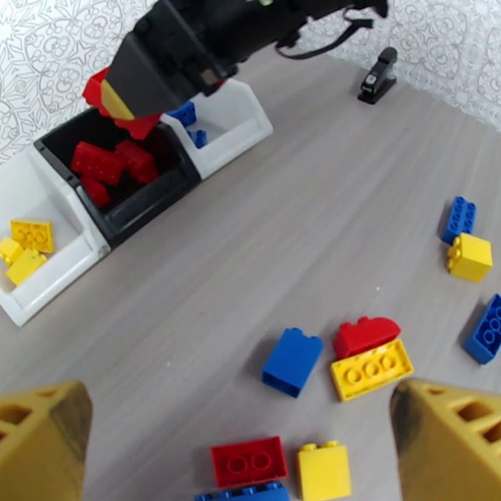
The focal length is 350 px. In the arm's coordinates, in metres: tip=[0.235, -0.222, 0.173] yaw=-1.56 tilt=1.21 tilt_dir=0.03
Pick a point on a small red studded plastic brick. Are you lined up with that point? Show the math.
Small red studded plastic brick: at (248, 463)
Going straight down, the gripper lands at: (250, 453)
Error right in the picture ≈ -0.001 m
Error up in the picture ≈ -0.008 m
Picture right, in the arm's axes = (cos(yaw), sin(yaw)) = (cos(-1.56), sin(-1.56)) = (0.011, -1.000)
Picture up, in the arm's axes = (-sin(yaw), cos(yaw)) = (1.000, 0.011)
Move = error right × picture right + error up × picture up = -0.001 × (0.011, -1.000) + (-0.008) × (1.000, 0.011) = (-0.008, 0.001) m
Target = tip + move = (0.235, -0.222) + (-0.008, 0.001) = (0.227, -0.221) m
Distance to move = √((-0.008)² + 0.001²) = 0.008 m
Lined up (within 0.02 m)? 0.008 < 0.02, so yes
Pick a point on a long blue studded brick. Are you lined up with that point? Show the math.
Long blue studded brick: at (463, 211)
Going straight down, the gripper lands at: (250, 453)
Error right in the picture ≈ 0.251 m
Error up in the picture ≈ 0.213 m
Picture right, in the arm's axes = (cos(yaw), sin(yaw)) = (cos(-1.56), sin(-1.56)) = (0.011, -1.000)
Picture up, in the arm's axes = (-sin(yaw), cos(yaw)) = (1.000, 0.011)
Move = error right × picture right + error up × picture up = 0.251 × (0.011, -1.000) + 0.213 × (1.000, 0.011) = (0.216, -0.249) m
Target = tip + move = (0.235, -0.222) + (0.216, -0.249) = (0.451, -0.471) m
Distance to move = √(0.216² + (-0.249)²) = 0.330 m
Lined up (within 0.02 m)? 0.330 ≥ 0.02, so no
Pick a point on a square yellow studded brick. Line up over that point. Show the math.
Square yellow studded brick: at (470, 253)
Going straight down, the gripper lands at: (250, 453)
Error right in the picture ≈ 0.220 m
Error up in the picture ≈ 0.147 m
Picture right, in the arm's axes = (cos(yaw), sin(yaw)) = (cos(-1.56), sin(-1.56)) = (0.011, -1.000)
Picture up, in the arm's axes = (-sin(yaw), cos(yaw)) = (1.000, 0.011)
Move = error right × picture right + error up × picture up = 0.220 × (0.011, -1.000) + 0.147 × (1.000, 0.011) = (0.149, -0.218) m
Target = tip + move = (0.235, -0.222) + (0.149, -0.218) = (0.384, -0.440) m
Distance to move = √(0.149² + (-0.218)²) = 0.264 m
Lined up already (within 0.02 m)? 0.264 ≥ 0.02, so no
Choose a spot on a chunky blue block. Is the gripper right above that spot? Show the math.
Chunky blue block: at (484, 343)
Going straight down, the gripper lands at: (250, 453)
Error right in the picture ≈ 0.210 m
Error up in the picture ≈ 0.059 m
Picture right, in the arm's axes = (cos(yaw), sin(yaw)) = (cos(-1.56), sin(-1.56)) = (0.011, -1.000)
Picture up, in the arm's axes = (-sin(yaw), cos(yaw)) = (1.000, 0.011)
Move = error right × picture right + error up × picture up = 0.210 × (0.011, -1.000) + 0.059 × (1.000, 0.011) = (0.061, -0.209) m
Target = tip + move = (0.235, -0.222) + (0.061, -0.209) = (0.296, -0.431) m
Distance to move = √(0.061² + (-0.209)²) = 0.218 m
Lined up (within 0.02 m)? 0.218 ≥ 0.02, so no
